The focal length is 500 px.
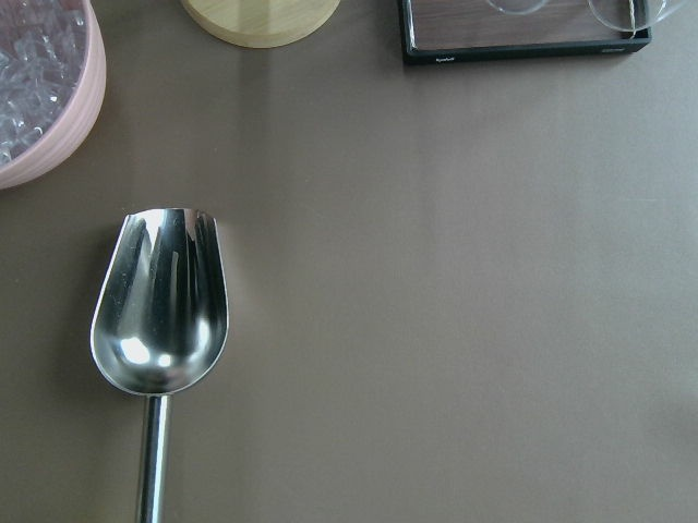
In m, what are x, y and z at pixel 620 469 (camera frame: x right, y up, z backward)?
(0.219, -0.170, -0.408)

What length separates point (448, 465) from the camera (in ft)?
1.32

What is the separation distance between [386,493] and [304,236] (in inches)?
8.45

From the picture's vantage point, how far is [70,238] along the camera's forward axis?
40.8cm

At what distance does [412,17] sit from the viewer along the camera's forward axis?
0.43 metres

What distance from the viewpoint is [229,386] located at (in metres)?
0.40

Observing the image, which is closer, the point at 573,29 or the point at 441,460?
the point at 441,460

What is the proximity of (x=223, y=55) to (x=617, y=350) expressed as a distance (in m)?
0.41

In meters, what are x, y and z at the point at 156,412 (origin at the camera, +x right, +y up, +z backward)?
(-0.136, -0.108, -0.355)

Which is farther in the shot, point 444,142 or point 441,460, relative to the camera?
point 444,142

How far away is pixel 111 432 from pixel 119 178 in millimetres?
203

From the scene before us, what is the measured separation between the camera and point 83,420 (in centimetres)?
39.3

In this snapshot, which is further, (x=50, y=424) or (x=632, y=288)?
(x=632, y=288)

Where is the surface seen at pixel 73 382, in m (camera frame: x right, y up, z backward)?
(-0.218, -0.097, -0.396)

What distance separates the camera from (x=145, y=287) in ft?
1.27

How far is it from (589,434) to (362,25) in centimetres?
39.3

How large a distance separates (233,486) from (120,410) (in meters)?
0.11

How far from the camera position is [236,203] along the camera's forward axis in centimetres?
41.8

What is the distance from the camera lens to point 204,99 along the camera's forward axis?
1.396 ft

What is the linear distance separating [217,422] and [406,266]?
196 millimetres

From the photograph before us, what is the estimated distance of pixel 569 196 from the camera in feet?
1.41
